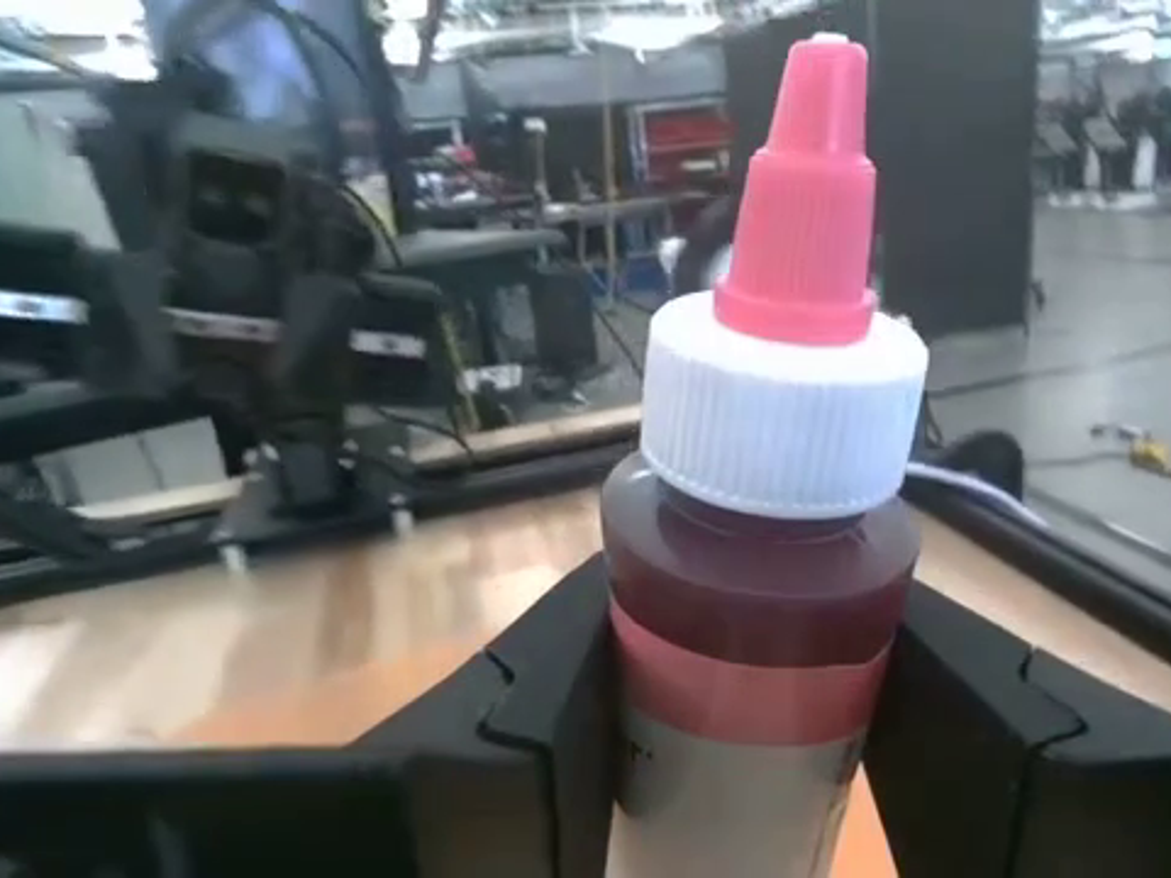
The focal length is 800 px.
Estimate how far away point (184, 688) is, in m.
0.386
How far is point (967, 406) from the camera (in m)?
3.069
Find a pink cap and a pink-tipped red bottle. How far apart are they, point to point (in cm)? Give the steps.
Pink cap: at (794, 296), depth ≈ 6.9 cm
Pink-tipped red bottle: at (757, 520), depth ≈ 7.4 cm
Gap in the image plane ≈ 2.0 cm
Depth gap = 7.4 − 6.9 = 0.5 cm
Total distance = √(gap in the image plane² + depth gap²) = √(2.0² + 0.5²) = 2.1 cm
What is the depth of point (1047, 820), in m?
0.057
